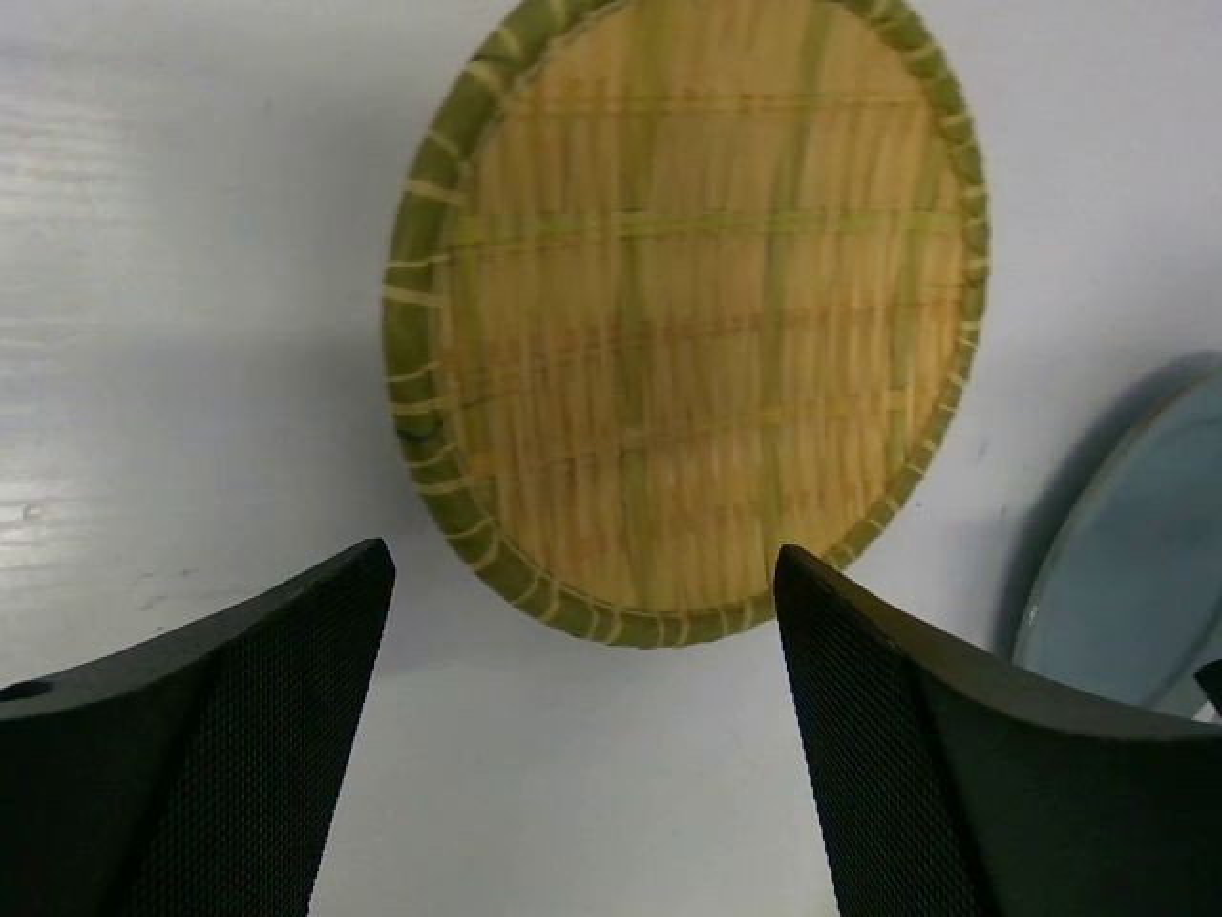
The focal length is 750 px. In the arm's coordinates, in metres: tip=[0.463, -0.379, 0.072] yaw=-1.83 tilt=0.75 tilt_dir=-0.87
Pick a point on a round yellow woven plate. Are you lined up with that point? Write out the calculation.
Round yellow woven plate: at (690, 266)
Going straight down, the gripper lands at: (518, 502)
Offset right in the picture ≈ 0.047 m
Offset up in the picture ≈ 0.054 m
Picture right, in the arm's axes = (cos(yaw), sin(yaw)) = (cos(-1.83), sin(-1.83)) = (-0.256, -0.967)
Picture up, in the arm's axes = (-sin(yaw), cos(yaw)) = (0.967, -0.256)
Move = offset right × picture right + offset up × picture up = 0.047 × (-0.256, -0.967) + 0.054 × (0.967, -0.256) = (0.040, -0.059) m
New position = tip + move = (0.463, -0.379) + (0.040, -0.059) = (0.503, -0.438) m
Distance to move = √(0.040² + (-0.059)²) = 0.071 m
Lined up (within 0.02 m)? 0.071 ≥ 0.02, so no
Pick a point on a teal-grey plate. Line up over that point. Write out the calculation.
Teal-grey plate: at (1121, 621)
Going straight down, the gripper lands at: (518, 502)
Offset right in the picture ≈ 0.303 m
Offset up in the picture ≈ -0.110 m
Picture right, in the arm's axes = (cos(yaw), sin(yaw)) = (cos(-1.83), sin(-1.83)) = (-0.256, -0.967)
Picture up, in the arm's axes = (-sin(yaw), cos(yaw)) = (0.967, -0.256)
Move = offset right × picture right + offset up × picture up = 0.303 × (-0.256, -0.967) + (-0.110) × (0.967, -0.256) = (-0.184, -0.265) m
New position = tip + move = (0.463, -0.379) + (-0.184, -0.265) = (0.279, -0.644) m
Distance to move = √((-0.184)² + (-0.265)²) = 0.323 m
Lined up before moving (within 0.02 m)? 0.323 ≥ 0.02, so no
